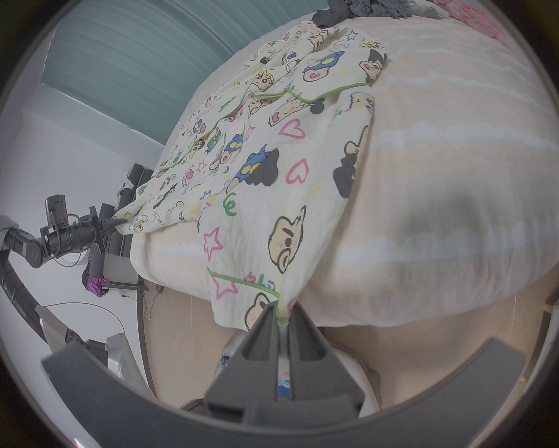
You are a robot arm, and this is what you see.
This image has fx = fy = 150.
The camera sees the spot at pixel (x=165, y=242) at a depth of 235 millimeters.
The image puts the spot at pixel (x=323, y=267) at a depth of 88 millimeters.
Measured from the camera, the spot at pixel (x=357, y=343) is 367 millimeters away.
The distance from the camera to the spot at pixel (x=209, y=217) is 129 millimeters.
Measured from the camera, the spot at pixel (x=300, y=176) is 107 millimeters away.
